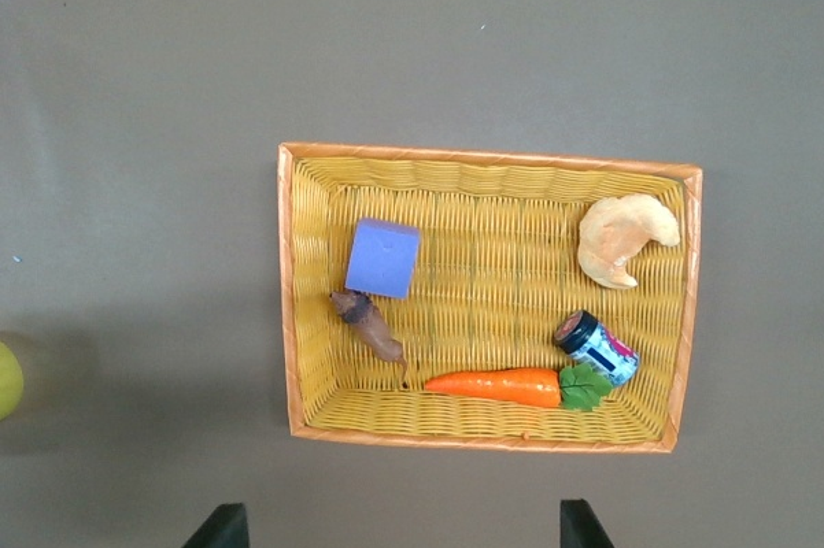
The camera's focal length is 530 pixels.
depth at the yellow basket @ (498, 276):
56.0 centimetres.
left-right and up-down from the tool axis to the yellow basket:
Right 7.4 centimetres; up 5.5 centimetres.
